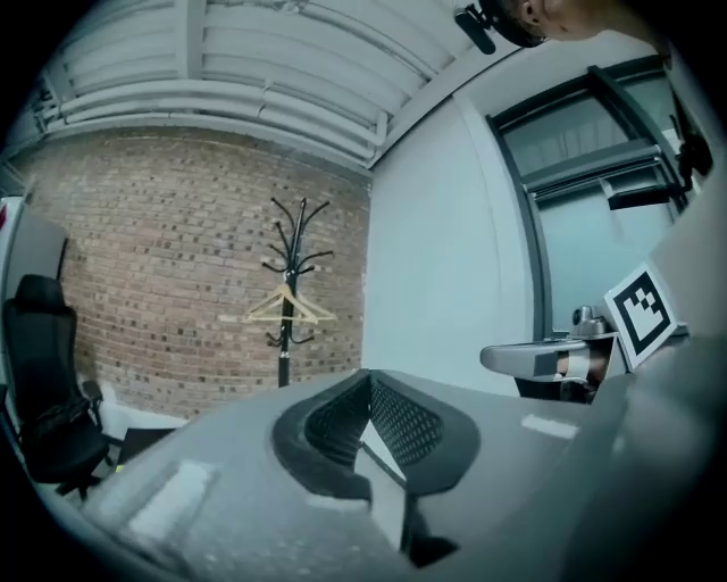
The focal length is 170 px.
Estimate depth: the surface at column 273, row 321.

Close to 1043 millimeters.

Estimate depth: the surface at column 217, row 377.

Close to 813 millimeters.

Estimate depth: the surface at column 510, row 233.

Close to 555 millimeters.

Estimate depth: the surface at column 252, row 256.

Close to 998 millimeters.

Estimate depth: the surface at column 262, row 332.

Close to 1001 millimeters.

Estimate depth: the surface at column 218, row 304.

Close to 870 millimeters.

